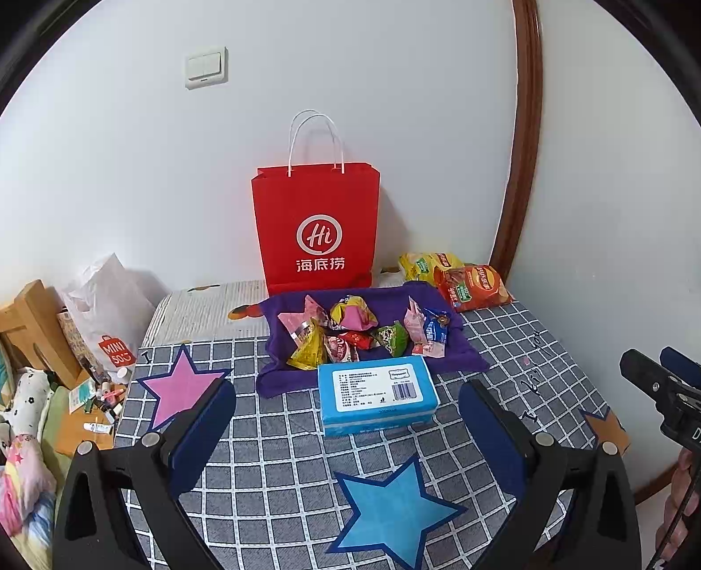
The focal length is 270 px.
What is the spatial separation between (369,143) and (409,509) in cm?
66.0

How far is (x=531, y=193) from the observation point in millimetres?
639

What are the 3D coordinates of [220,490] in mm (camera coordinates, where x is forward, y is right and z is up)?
(243, -167, -259)

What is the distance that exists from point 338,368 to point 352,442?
10.7 cm

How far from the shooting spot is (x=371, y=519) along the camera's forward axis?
0.231 meters

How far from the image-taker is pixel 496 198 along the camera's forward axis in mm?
705

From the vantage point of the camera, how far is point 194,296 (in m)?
0.579

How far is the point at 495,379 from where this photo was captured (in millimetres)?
412

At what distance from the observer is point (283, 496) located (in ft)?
0.825

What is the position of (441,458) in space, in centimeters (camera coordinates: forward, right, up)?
(30.2, 12.5, -23.3)

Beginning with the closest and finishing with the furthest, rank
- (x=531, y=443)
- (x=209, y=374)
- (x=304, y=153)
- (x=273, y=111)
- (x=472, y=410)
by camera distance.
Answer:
(x=531, y=443), (x=472, y=410), (x=209, y=374), (x=273, y=111), (x=304, y=153)

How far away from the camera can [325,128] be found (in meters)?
0.507

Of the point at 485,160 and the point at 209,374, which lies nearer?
the point at 209,374

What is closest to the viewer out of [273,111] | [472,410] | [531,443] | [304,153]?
[531,443]

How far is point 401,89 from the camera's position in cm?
48.7

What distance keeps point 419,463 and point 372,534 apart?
0.387ft

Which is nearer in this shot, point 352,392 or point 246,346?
point 352,392

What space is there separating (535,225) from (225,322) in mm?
847

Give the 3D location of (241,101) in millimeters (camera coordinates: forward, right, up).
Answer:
(427, -215, 375)

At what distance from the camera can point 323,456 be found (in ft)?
1.003

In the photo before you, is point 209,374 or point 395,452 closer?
point 395,452

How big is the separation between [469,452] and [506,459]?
1.062ft

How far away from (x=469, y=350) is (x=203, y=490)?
46.4cm
